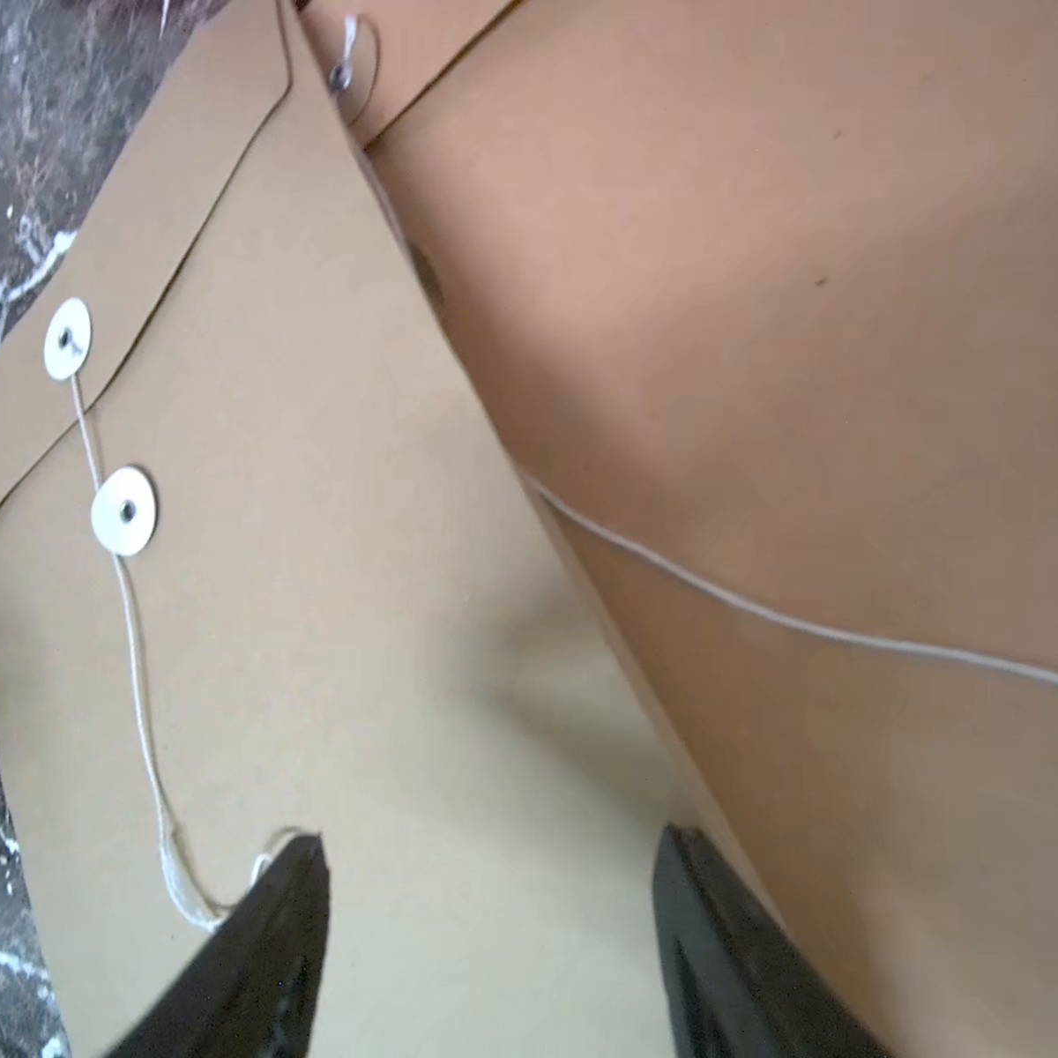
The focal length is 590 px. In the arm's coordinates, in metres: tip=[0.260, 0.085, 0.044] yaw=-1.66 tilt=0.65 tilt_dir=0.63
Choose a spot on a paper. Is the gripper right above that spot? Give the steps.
Paper: at (388, 692)
Spot straight below the gripper: (555, 799)
Error right in the image ~ -0.043 m
Error up in the image ~ 0.014 m
Image right, in the arm's axes = (cos(yaw), sin(yaw)) = (cos(-1.66), sin(-1.66)) = (-0.089, -0.996)
Image up, in the arm's axes = (-sin(yaw), cos(yaw)) = (0.996, -0.089)
Move = error right * image right + error up * image up = -0.043 * (-0.089, -0.996) + 0.014 * (0.996, -0.089) = (0.018, 0.042) m
Target = tip + move = (0.260, 0.085) + (0.018, 0.042) = (0.278, 0.127) m
Length of the move = sqrt(0.018**2 + 0.042**2) = 0.046 m
Lined up (within 0.02 m)? 0.046 >= 0.02, so no
